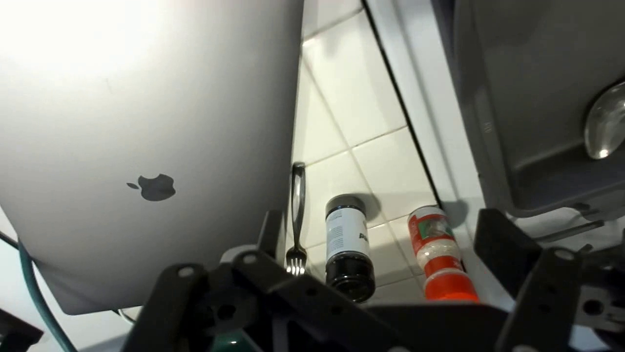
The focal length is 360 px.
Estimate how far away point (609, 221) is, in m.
0.408
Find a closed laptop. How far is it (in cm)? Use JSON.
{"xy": [209, 146], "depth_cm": 31.1}
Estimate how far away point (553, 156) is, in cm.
33.2
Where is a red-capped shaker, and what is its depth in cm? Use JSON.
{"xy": [440, 254], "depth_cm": 35.3}
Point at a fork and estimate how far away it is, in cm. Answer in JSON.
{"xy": [298, 205], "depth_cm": 39.5}
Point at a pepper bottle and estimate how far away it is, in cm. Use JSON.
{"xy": [347, 235], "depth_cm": 35.3}
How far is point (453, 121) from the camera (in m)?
0.336
